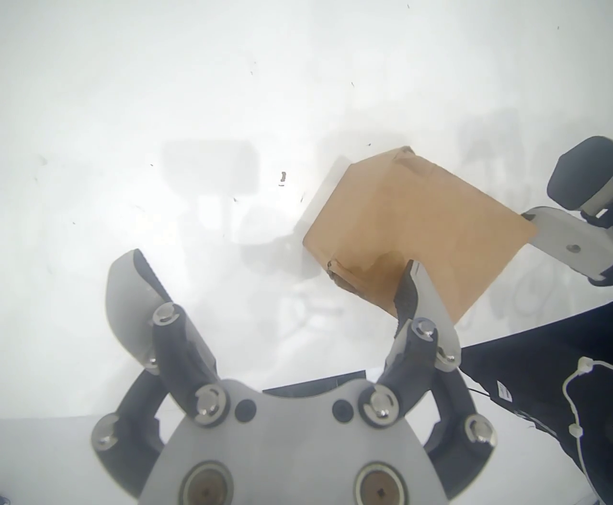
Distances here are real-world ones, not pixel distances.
Question: Quick check: how far is the spot at (429, 241) from the spot at (532, 198)?
Answer: roughly 21 cm

Question: Quick check: how far is the spot at (300, 2) from the spot at (336, 453)?
Answer: roughly 26 cm

Question: Quick check: how far is the spot at (438, 83) from the spot at (301, 58)?
Answer: roughly 12 cm

Question: Depth-wise, how much farther is the spot at (438, 83) than the spot at (300, 2)?
Answer: roughly 3 cm

Question: quick q: the spot at (429, 241) under 6 cm from the cam?
Answer: no

